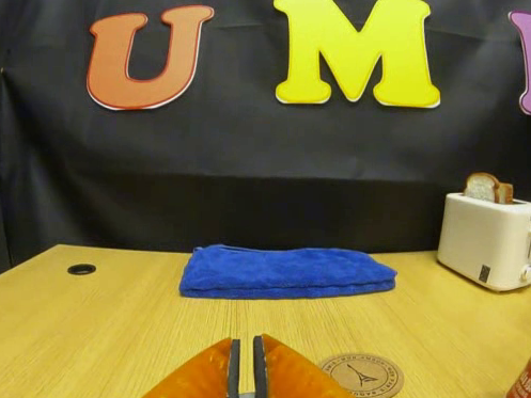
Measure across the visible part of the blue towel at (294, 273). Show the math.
True size ≈ 32.1 cm
Opposite edges: (184, 270), (395, 277)
Size in pixels = √((395 − 184)² + (277 − 270)²) = 211 px
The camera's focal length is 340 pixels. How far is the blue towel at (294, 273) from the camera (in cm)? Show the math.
Depth = focal length × true size / size in pixels = 340 × 32.1 / 211 = 51.7 cm
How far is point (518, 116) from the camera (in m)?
0.539
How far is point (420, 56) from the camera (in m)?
0.565
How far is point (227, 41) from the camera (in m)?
0.629
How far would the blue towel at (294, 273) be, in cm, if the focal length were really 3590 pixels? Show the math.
Depth = focal length × true size / size in pixels = 3590 × 32.1 / 211 = 546.2 cm
